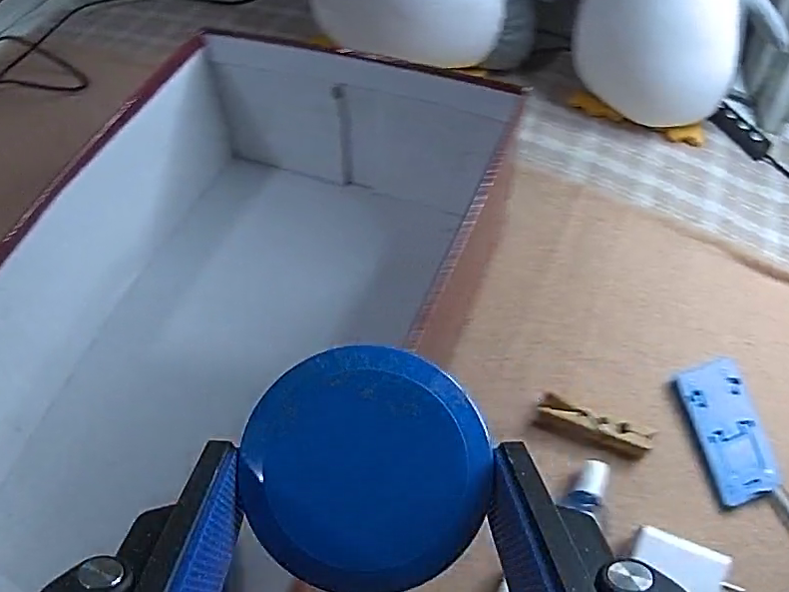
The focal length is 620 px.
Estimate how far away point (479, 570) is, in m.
0.25
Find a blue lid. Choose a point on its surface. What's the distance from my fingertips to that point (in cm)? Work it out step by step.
Where the fingertips would meet: pixel (368, 467), depth ≈ 12.9 cm
Blue lid: pixel (362, 457), depth ≈ 11.2 cm
Ahead = object depth - fingertip depth = 11.2 - 12.9 = -1.7 cm
Right of the fingertips ≈ -0.1 cm
Down from the fingertips ≈ -0.7 cm
Total distance = sqrt(ahead^2 + right^2 + down^2) = sqrt((-1.7)^2 + (-0.1)^2 + (-0.7)^2) = 1.8 cm
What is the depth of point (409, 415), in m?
0.11
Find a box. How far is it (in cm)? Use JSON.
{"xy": [279, 201], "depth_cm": 37.8}
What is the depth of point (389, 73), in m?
0.30
